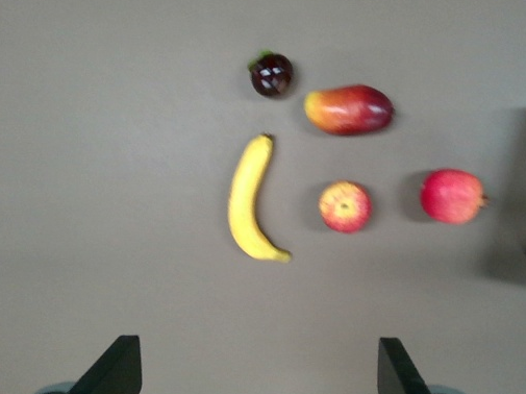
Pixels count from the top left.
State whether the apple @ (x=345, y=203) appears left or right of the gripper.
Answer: right
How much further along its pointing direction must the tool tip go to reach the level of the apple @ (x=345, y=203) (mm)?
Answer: 382
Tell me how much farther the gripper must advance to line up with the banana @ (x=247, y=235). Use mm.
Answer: 427
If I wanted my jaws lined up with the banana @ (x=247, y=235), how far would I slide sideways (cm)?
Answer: left 4.5
